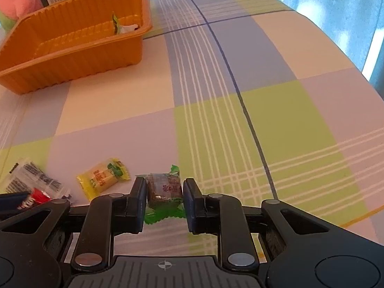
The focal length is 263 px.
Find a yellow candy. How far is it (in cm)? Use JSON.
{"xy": [102, 177], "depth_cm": 22.5}
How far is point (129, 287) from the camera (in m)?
0.048
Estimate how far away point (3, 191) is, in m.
0.250
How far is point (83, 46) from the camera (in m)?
0.299
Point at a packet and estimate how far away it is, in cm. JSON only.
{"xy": [36, 183], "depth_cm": 22.1}
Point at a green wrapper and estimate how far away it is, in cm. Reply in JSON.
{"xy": [164, 188], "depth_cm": 12.8}
